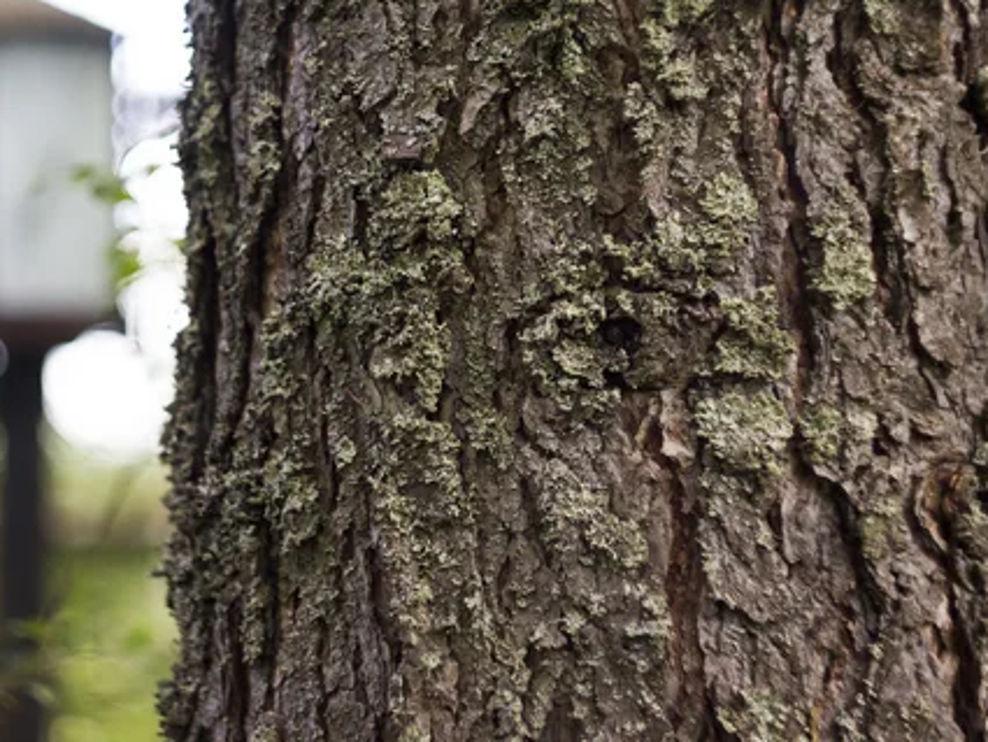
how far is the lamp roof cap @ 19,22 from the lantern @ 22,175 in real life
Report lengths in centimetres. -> 20 cm.
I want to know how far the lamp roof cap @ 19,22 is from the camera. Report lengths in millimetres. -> 2626 mm.
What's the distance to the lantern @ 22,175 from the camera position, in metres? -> 2.60 m.
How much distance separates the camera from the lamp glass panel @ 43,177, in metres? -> 2.45 m.
